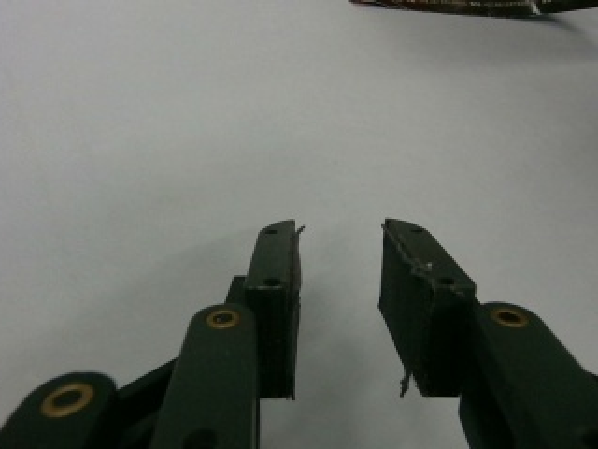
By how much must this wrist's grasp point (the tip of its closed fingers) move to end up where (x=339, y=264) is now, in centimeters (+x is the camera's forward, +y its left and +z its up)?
(2.6, -0.2, -0.6)

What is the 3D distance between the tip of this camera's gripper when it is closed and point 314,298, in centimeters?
2.6

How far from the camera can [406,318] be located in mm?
83

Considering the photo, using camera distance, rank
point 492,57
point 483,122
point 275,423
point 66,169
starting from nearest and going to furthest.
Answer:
1. point 275,423
2. point 66,169
3. point 483,122
4. point 492,57

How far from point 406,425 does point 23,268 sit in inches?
4.65

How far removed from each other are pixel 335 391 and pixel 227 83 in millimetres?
133

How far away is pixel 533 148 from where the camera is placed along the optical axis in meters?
0.21

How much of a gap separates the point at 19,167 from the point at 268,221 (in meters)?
0.08

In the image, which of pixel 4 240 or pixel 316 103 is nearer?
pixel 4 240

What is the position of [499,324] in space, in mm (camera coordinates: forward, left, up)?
(66, -33, -16)

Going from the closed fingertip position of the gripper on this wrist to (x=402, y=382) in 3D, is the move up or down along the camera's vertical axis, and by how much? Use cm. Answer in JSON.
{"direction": "down", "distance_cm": 4.0}

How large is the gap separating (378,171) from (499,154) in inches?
2.90

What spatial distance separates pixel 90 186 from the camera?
13.6 cm

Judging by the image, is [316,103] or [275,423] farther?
[316,103]

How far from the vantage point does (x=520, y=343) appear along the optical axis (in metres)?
0.06

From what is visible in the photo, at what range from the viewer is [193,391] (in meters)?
0.06

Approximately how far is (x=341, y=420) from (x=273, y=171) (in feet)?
0.29

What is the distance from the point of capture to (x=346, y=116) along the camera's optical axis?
0.18 metres

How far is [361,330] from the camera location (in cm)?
12.7

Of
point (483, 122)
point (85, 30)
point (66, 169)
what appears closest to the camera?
point (66, 169)

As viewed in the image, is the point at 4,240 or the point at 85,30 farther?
the point at 85,30

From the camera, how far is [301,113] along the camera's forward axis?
17.8 centimetres

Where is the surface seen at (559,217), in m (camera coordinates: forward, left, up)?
(0.182, -0.120, 0.003)

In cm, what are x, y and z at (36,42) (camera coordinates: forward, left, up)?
(16.6, 10.7, 7.4)

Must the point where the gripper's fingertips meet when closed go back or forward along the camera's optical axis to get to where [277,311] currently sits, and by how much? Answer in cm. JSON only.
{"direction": "back", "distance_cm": 3.9}

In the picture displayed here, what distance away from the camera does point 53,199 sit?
13.0cm

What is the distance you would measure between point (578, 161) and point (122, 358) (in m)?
0.23
